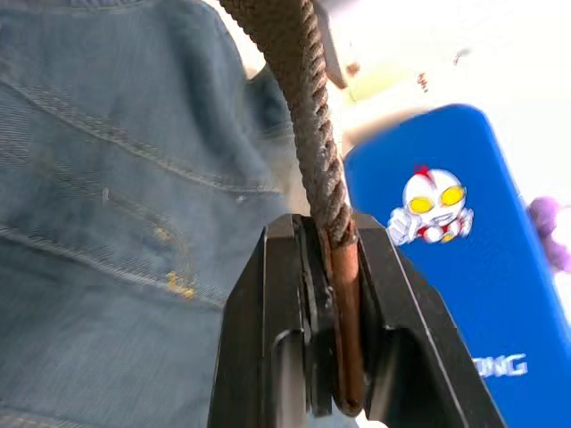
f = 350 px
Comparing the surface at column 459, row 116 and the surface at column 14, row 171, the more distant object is the surface at column 459, row 116.
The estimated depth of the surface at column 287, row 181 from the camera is 33.2 cm.
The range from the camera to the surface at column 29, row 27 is 16.7 cm.
